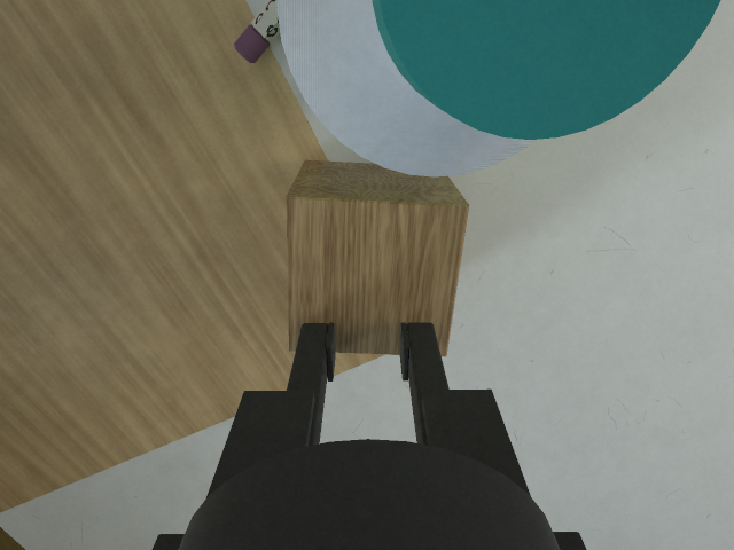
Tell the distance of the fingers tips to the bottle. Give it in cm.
Approx. 15.1 centimeters.
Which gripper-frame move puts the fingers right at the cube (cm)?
Right: 0.2 centimeters / up: 3.5 centimeters / forward: 0.2 centimeters.
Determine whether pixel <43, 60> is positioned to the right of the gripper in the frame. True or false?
False.
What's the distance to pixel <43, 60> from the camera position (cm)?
Approx. 20.2 centimeters.
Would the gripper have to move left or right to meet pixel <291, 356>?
Left.
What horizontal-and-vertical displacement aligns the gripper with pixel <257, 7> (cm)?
Left: 4.5 centimeters / up: 11.8 centimeters.
